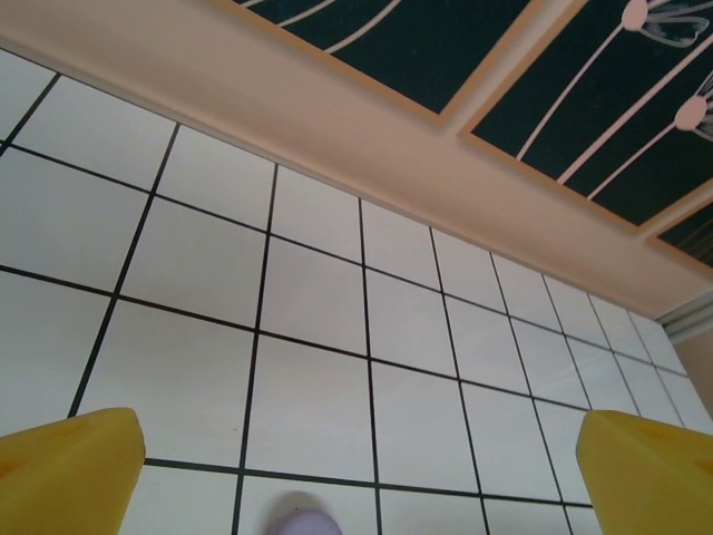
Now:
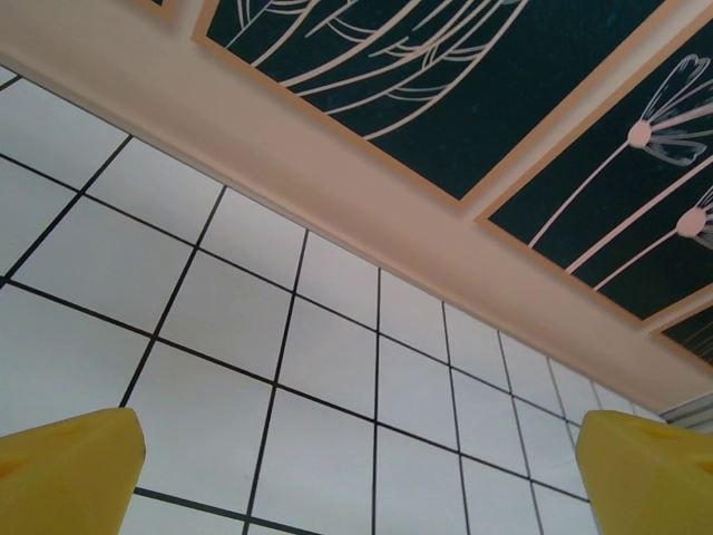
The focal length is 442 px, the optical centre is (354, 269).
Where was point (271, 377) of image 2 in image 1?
[252, 324]
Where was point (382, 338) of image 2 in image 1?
[369, 271]
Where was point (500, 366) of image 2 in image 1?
[495, 288]
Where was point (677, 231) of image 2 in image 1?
[676, 125]
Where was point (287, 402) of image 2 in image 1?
[272, 348]
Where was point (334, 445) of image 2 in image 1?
[327, 386]
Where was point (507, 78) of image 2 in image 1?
out of view
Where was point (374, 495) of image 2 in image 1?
[374, 431]
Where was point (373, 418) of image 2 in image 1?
[366, 355]
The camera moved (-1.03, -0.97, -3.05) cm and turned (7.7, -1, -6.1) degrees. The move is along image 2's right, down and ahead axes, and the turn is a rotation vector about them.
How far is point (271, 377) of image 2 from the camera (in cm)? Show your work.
Match in image 1: (252, 324)
Lens distortion: small
Corrected for the turn = (252, 324) rotated by (-7.7, 1, 6.1) degrees = (249, 374)
Shift in x = 249 − 271 = -22 px
Pixels from centre = 249 − 354 = -105 px
Depth = (focal length × move right − pixels from centre × move ahead) / shift = (442 × (-1.03) − (-105) × (-3.05)) / (-22) = (-455.26 − 320.25) / (-22) = -775.51 / (-22) = 35.3 cm
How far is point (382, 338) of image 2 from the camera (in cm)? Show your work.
Match in image 1: (369, 271)
Lens distortion: small
Corrected for the turn = (369, 271) rotated by (-7.7, 1, 6.1) degrees = (373, 333)
Shift in x = 373 − 382 = -9 px, too small to triangulate
Estimated depth ≈ 46.3 cm
